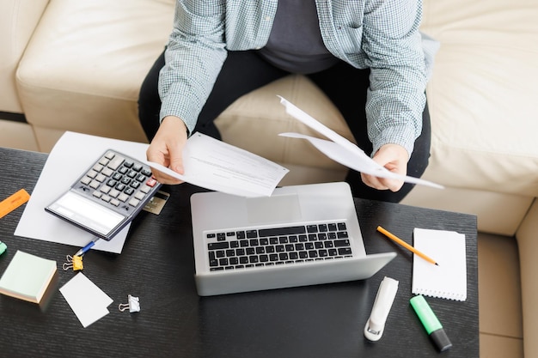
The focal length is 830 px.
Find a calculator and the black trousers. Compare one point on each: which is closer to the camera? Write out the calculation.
Calculator: pixel (106, 195), depth ~ 156.0 cm
Black trousers: pixel (265, 74), depth ~ 189.4 cm
Depths: 156.0 < 189.4
Answer: calculator
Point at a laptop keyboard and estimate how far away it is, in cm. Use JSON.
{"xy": [278, 245], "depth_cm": 150.5}
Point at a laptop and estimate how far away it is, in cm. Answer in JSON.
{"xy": [278, 240], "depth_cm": 151.2}
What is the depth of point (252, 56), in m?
1.878
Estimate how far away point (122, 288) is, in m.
1.466
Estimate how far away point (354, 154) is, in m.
1.428
